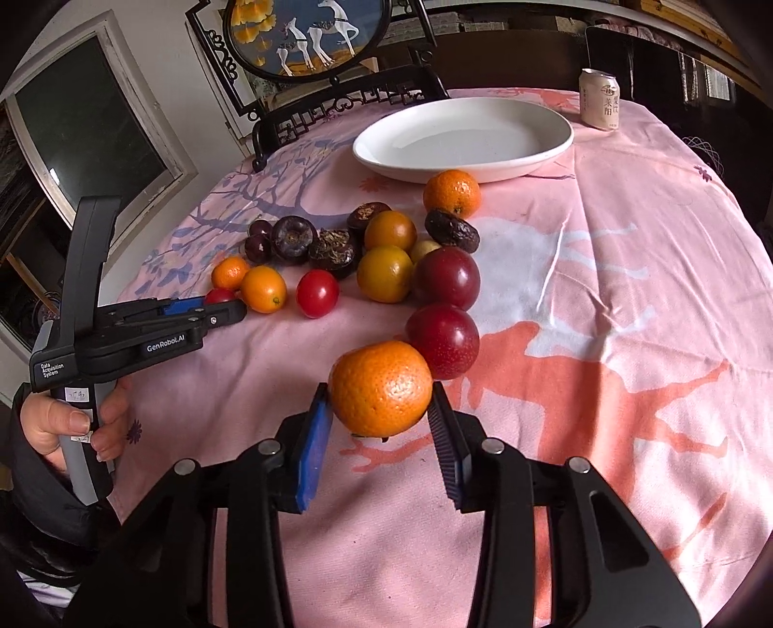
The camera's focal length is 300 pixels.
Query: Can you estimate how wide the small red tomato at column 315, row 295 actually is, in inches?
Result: About 1.2 in
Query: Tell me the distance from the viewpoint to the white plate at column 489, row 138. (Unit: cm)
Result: About 29.7 cm
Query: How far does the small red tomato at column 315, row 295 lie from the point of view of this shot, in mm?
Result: About 190 mm
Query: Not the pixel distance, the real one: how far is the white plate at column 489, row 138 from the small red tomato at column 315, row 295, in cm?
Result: About 28.6 cm
